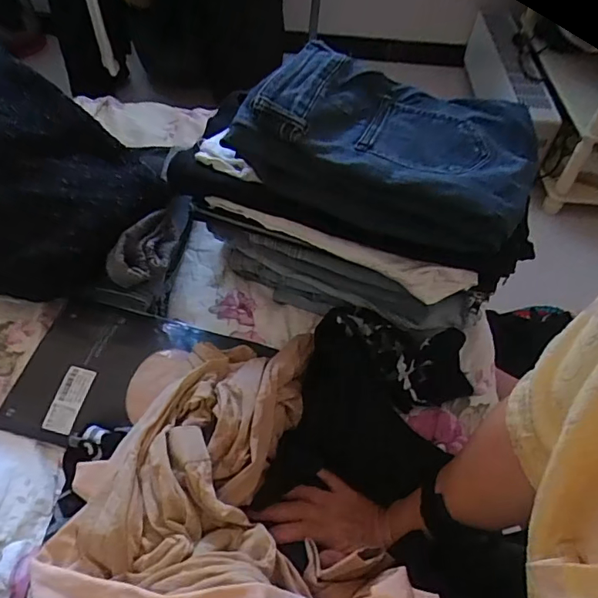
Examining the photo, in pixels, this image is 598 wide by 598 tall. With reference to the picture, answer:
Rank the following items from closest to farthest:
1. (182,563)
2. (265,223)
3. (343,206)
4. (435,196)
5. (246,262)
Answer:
(182,563)
(435,196)
(343,206)
(265,223)
(246,262)

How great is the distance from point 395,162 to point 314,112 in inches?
3.93

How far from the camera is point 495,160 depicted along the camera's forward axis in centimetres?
51.2

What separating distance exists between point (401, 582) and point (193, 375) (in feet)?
0.850

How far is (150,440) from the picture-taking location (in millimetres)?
450

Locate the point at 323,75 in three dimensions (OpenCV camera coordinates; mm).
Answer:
(27, -246, 548)

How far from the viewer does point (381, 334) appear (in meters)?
0.583

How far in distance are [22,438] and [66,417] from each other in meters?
0.048

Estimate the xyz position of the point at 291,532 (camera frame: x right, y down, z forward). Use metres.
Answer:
(-0.007, 0.220, 0.470)

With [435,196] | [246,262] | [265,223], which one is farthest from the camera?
[246,262]

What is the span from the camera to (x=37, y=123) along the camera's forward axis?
2.019 ft

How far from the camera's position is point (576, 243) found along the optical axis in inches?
60.68

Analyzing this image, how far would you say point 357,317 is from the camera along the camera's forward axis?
0.612 m

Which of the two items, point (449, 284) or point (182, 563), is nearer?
point (182, 563)

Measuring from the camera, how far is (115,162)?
63.7 cm

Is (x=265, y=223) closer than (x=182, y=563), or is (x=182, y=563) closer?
(x=182, y=563)

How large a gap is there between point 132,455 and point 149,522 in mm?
58

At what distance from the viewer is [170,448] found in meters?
0.444

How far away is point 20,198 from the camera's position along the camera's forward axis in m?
0.553

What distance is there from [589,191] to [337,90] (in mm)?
1257

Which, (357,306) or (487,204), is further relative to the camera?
(357,306)

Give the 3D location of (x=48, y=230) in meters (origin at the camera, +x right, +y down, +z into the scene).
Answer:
(-0.270, -0.075, 0.540)

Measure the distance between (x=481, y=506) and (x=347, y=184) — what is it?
31.4 centimetres
